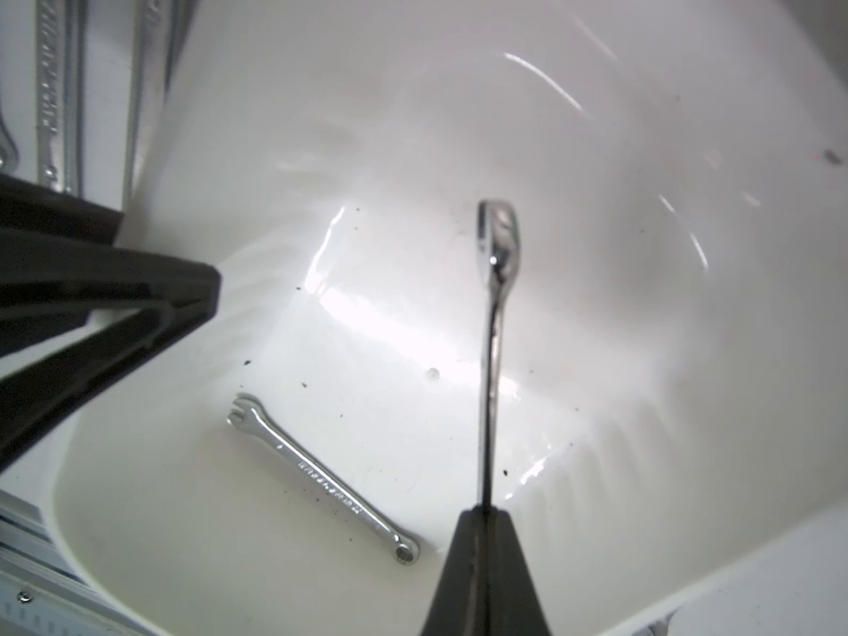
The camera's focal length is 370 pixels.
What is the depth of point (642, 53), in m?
0.11
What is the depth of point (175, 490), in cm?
15.1
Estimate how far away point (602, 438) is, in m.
0.16
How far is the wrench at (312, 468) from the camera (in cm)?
18.4
